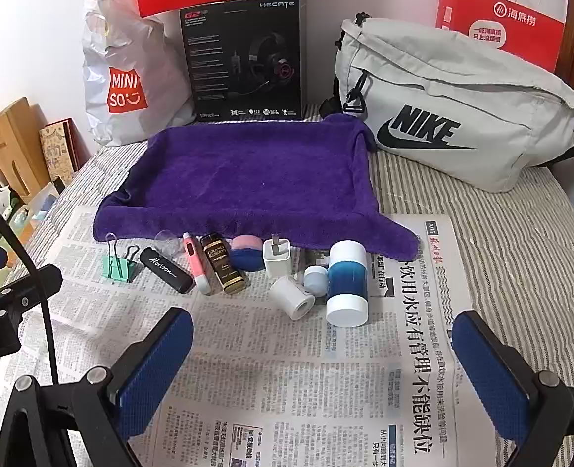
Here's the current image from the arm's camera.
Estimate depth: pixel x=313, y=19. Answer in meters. 0.466 m
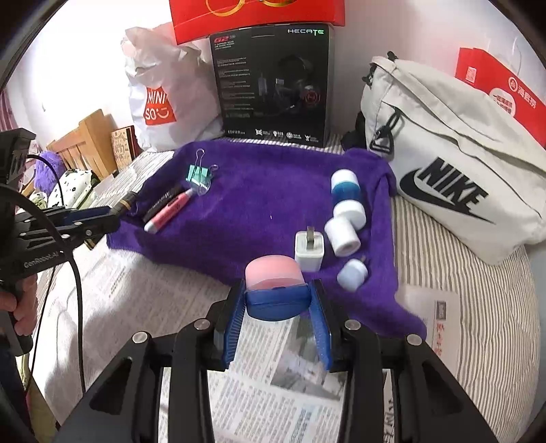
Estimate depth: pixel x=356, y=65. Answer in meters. 0.286 m
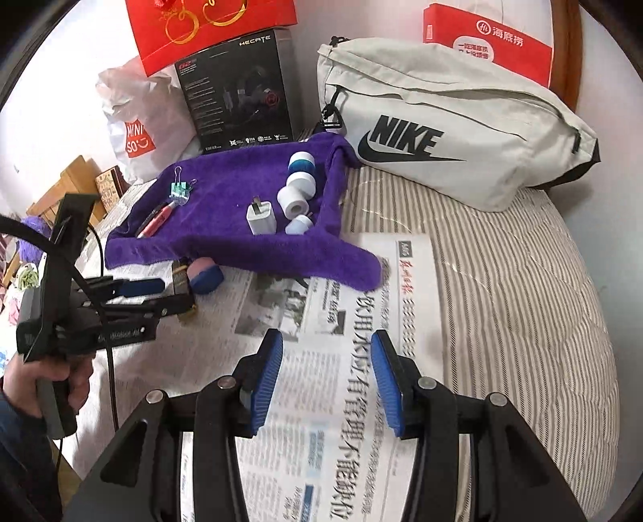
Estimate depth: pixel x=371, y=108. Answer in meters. 0.258 m
